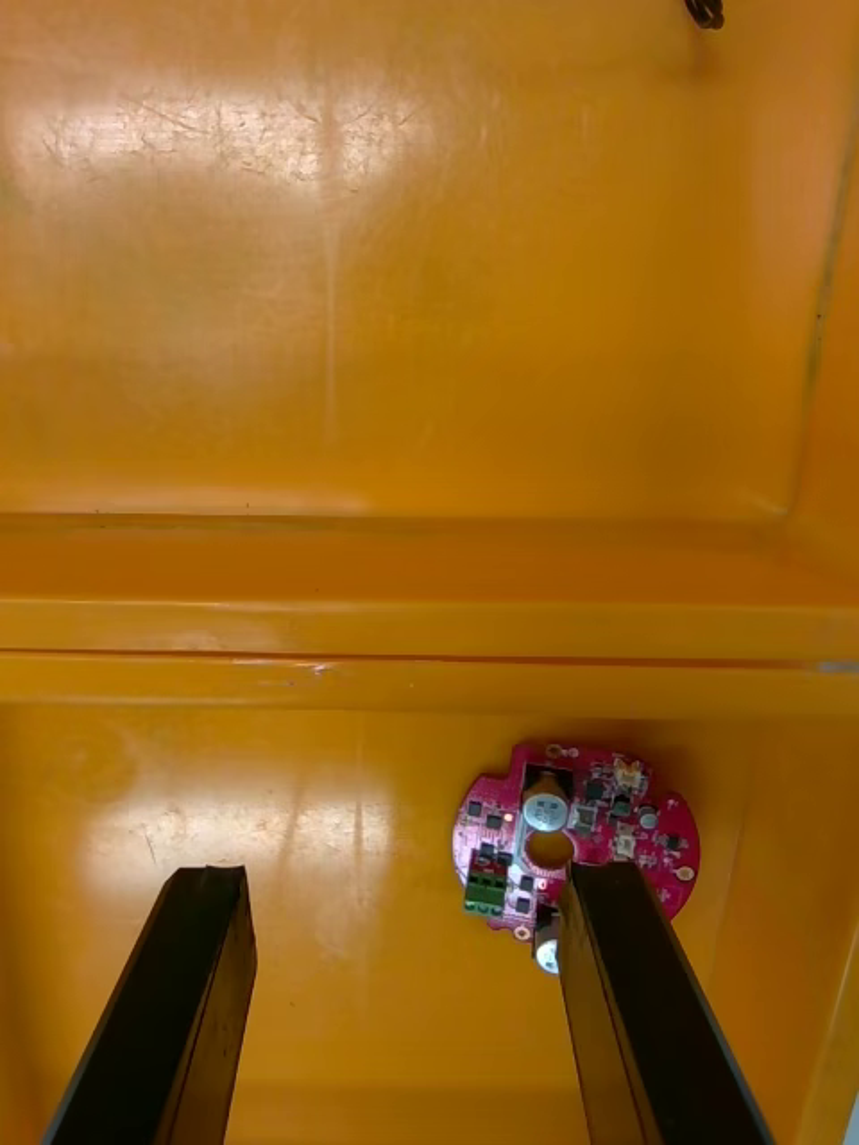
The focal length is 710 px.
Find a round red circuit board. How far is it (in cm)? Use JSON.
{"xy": [550, 805], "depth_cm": 24.2}
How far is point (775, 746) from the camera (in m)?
0.246
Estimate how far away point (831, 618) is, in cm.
17.6
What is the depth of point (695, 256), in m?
0.211
